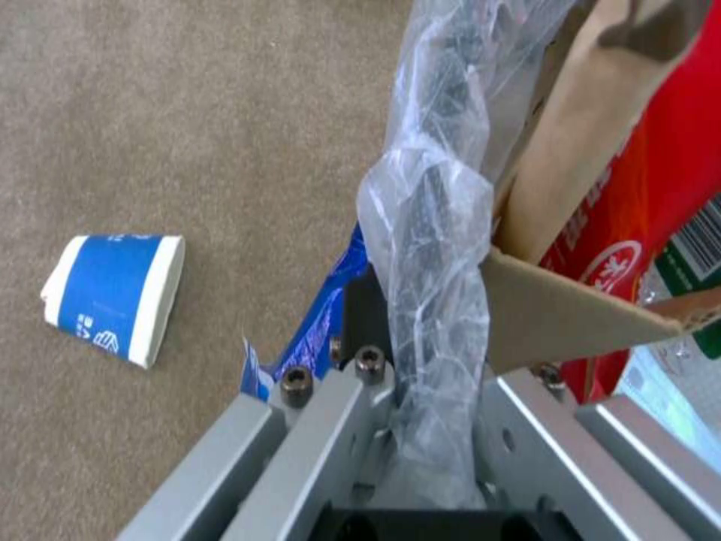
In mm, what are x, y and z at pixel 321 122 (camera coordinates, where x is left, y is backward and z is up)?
(53, -517, 159)

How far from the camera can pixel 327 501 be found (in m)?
0.07

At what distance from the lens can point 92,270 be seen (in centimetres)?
37.8

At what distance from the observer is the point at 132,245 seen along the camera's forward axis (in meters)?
0.40

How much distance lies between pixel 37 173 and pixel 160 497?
1.699ft

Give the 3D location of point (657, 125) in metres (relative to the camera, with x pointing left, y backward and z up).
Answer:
(-0.087, -0.106, 0.032)

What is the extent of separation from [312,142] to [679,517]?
0.49 meters

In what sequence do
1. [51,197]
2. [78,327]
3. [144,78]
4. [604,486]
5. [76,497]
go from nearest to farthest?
[604,486], [76,497], [78,327], [51,197], [144,78]

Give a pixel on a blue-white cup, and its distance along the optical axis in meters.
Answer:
(113, 295), 0.371 meters

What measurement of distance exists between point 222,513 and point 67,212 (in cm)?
47.9

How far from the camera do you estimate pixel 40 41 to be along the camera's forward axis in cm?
49.0

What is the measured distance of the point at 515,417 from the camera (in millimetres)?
81

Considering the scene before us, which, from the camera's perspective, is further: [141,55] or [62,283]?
[141,55]

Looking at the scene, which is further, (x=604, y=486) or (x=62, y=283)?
(x=62, y=283)

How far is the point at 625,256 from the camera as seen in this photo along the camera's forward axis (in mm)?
120

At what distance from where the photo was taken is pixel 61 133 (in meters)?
0.45

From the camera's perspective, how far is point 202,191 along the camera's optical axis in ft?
1.49

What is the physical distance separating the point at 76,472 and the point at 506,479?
408 mm
